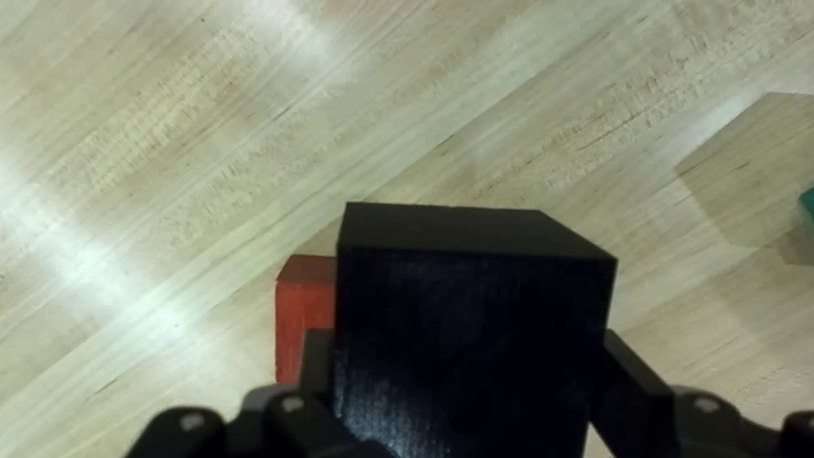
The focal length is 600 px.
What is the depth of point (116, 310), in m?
0.33
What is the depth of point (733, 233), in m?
0.29
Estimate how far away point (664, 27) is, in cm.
26.6
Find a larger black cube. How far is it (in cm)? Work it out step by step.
Position in the image: (475, 285)
Edge pixels: (334, 342), (596, 356)
Span in the image = √((596 − 334)² + (356 − 342)²) = 262 px
Physical span ≈ 6.3 cm
Distance from the camera = focal length × physical span ÷ span in the image = 600 × 6.3 ÷ 262 = 14.4 cm
